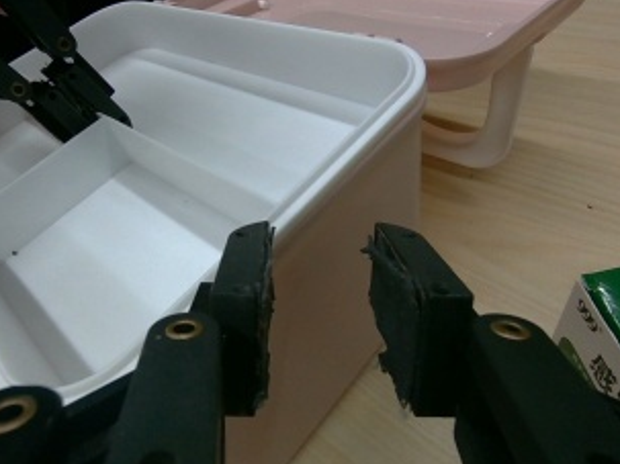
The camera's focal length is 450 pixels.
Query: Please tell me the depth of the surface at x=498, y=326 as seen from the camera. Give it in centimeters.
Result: 7.1
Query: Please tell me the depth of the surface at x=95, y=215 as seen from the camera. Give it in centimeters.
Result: 17.4
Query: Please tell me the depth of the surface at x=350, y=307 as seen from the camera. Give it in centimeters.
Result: 17.1
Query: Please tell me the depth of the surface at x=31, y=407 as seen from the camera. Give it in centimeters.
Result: 5.4
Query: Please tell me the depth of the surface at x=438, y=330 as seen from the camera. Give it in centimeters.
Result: 7.3
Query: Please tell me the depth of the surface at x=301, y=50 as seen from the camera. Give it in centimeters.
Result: 18.4
